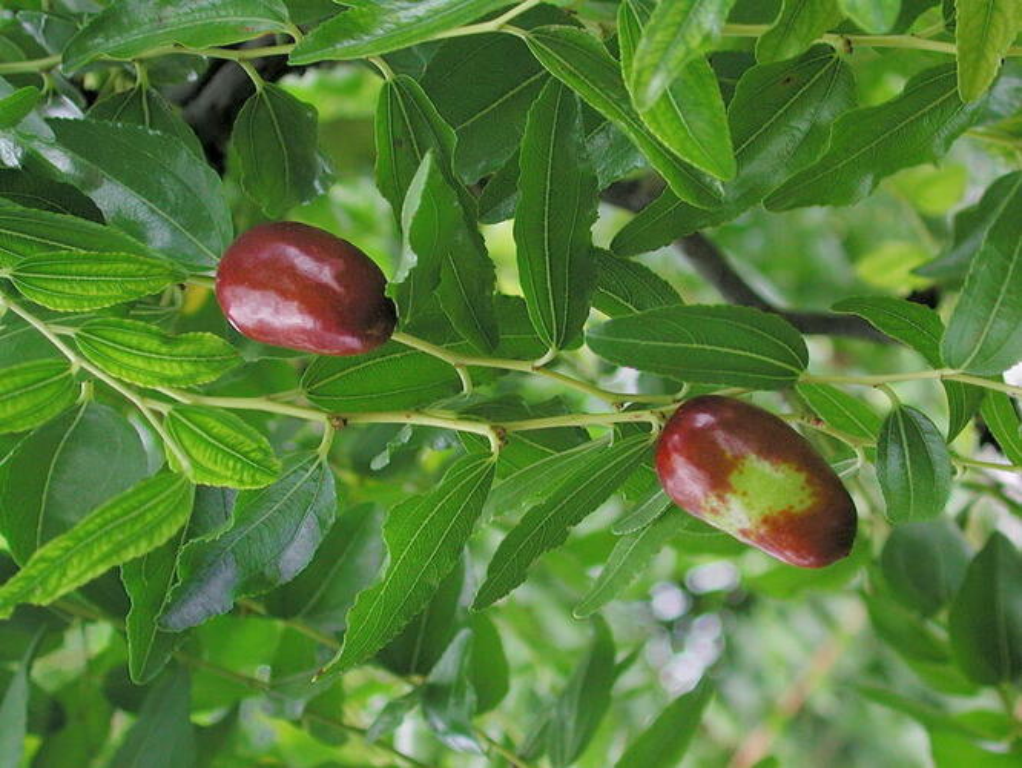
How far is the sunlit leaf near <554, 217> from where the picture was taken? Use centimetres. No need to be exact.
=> Its depth is about 28 cm.
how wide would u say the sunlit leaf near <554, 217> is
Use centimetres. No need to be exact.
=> I'd say 1 cm.
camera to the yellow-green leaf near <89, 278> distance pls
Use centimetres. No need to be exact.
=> I'd say 27 cm.
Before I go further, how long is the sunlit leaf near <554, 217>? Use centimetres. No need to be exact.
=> 4 cm.
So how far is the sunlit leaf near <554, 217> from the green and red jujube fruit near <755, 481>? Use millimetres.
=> It's about 45 mm.
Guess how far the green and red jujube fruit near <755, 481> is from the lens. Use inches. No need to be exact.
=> The camera is 11 in from the green and red jujube fruit near <755, 481>.
